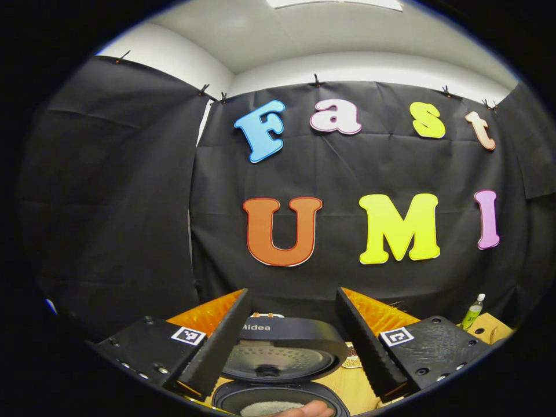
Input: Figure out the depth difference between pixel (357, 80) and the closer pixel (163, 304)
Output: 142 millimetres.
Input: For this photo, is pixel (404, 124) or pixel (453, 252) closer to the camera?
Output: Pixel (453, 252).
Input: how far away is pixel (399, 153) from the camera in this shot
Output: 632 millimetres.
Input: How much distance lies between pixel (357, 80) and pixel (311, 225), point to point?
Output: 959 millimetres.
